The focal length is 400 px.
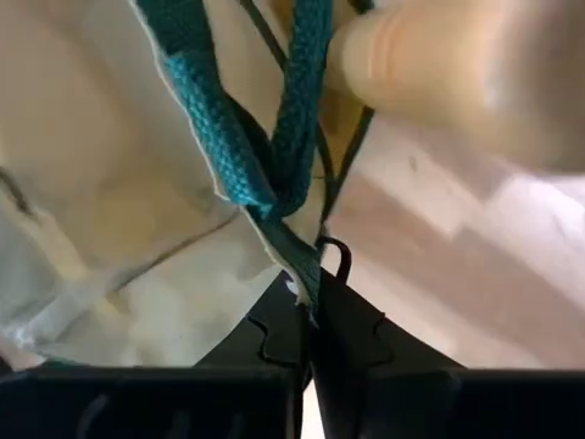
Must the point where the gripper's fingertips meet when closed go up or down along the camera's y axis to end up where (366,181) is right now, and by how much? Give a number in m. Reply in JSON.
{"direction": "up", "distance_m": 0.040}

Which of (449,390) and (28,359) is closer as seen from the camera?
(449,390)

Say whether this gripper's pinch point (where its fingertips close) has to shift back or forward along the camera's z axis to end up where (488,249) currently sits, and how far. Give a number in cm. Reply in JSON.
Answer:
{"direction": "forward", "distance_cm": 9.6}

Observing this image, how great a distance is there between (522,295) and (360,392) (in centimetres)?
18.3

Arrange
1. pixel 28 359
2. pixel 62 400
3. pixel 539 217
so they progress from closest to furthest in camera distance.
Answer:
1. pixel 62 400
2. pixel 539 217
3. pixel 28 359

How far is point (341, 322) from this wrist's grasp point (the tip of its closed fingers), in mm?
36

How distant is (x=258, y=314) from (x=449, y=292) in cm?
16.9

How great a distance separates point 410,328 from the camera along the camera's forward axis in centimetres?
22.8

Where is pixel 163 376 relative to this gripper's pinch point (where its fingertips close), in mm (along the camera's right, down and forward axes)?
(-16, -6, -75)

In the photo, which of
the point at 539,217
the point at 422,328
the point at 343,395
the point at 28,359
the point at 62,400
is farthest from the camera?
the point at 28,359

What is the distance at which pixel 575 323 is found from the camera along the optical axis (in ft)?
0.684

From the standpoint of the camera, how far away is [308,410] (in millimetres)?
254

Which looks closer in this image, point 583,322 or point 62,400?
point 62,400

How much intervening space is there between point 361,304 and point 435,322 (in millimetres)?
162

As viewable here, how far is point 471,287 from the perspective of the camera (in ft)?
0.701

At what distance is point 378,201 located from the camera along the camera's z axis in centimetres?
21.0

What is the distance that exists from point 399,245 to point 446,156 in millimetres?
52

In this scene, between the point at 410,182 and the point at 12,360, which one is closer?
the point at 410,182

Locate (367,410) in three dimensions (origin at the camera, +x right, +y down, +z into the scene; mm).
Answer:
(11, 29, 61)

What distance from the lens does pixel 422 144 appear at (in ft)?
0.647

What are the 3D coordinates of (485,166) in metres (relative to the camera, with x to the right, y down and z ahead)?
(0.093, -0.026, 0.195)

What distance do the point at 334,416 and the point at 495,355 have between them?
0.179 meters

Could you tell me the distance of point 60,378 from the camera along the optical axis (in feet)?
0.110

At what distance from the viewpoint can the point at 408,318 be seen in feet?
0.742

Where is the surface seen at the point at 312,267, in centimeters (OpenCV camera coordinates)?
(0.5, 1.2, 10.1)

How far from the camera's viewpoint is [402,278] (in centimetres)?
22.0
